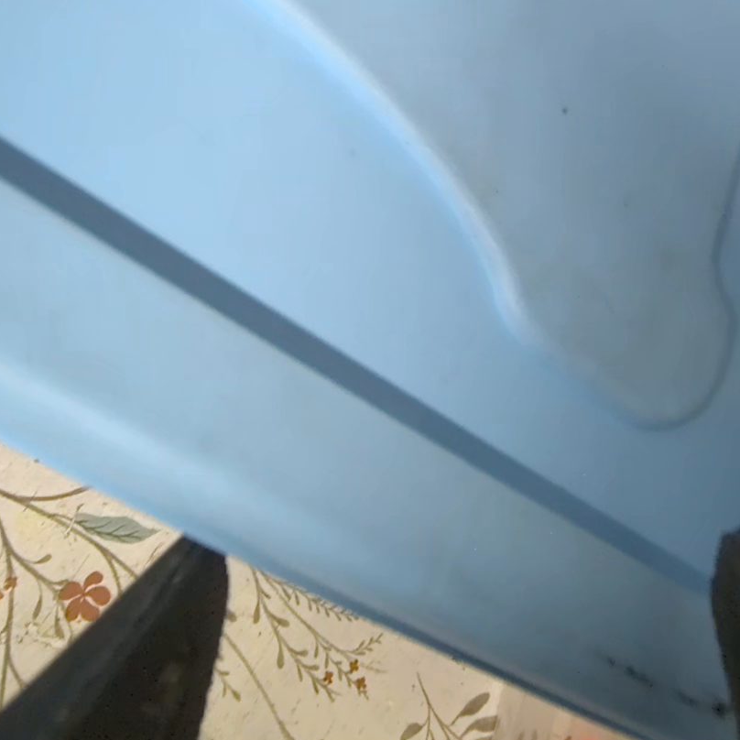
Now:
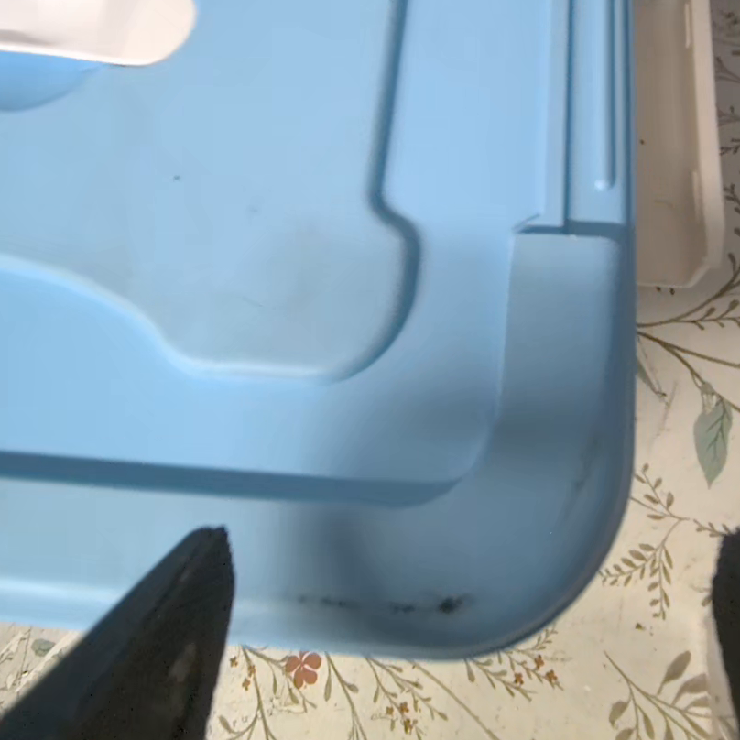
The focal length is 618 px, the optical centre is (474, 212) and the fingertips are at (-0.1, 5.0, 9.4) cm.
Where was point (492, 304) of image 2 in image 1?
out of view
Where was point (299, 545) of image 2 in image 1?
[613, 595]
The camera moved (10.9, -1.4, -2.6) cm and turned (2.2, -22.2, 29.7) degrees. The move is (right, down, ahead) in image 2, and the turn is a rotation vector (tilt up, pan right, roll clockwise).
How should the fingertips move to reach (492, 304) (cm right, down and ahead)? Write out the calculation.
Match in image 1: out of view, so can't triangulate
Estimated depth ≈ 11.8 cm
Right of the camera = (x − centre x) × depth ÷ focal length = (492 − 474) × 11.8 ÷ 618 = 0.3 cm
Down from the camera = (y − centre y) × depth ÷ focal length = (304 − 212) × 11.8 ÷ 618 = 1.8 cm
Offset = (right, down, depth) − fingertips = (0.3, 1.8, 11.8) − (-0.1, 5.0, 9.4) = (0.4, -3.2, 2.4) cm
Between the fingers? no
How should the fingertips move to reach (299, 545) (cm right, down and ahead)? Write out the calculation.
Match in image 1: (613, 595)
Lens distortion: small
Without the rotation = (613, 595) rotated by (-2.2, 22.2, -29.7) degrees = (1156, 509)
Parallax in x = 1156 − 299 = 857 px
Pixels from centre = 1156 − 474 = 682 px
Depth = (focal length × move right − pixels from centre × move ahead) ÷ parallax = (618 × 10.9 − 682 × (-2.6)) ÷ 857 = (6736.2 − (-1773.2)) ÷ 857 = 8509.4 ÷ 857 = 9.9 cm
Right of the camera ≈ -2.8 cm
Down from the camera ≈ 5.0 cm
Offset = (right, down, depth) − fingertips = (-2.8, 5.0, 9.9) − (-0.1, 5.0, 9.4) = (-2.7, 0.0, 0.5) cm
Between the fingers? maybe
